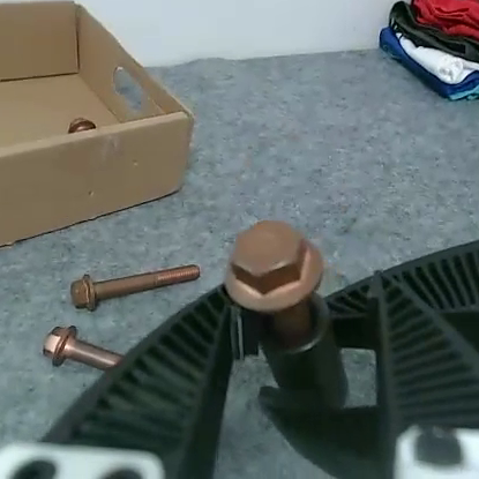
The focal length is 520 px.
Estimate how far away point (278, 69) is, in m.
0.584
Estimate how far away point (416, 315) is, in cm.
11.4
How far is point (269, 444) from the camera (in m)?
0.264
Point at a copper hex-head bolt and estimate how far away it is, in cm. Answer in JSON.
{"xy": [274, 271], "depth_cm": 10.5}
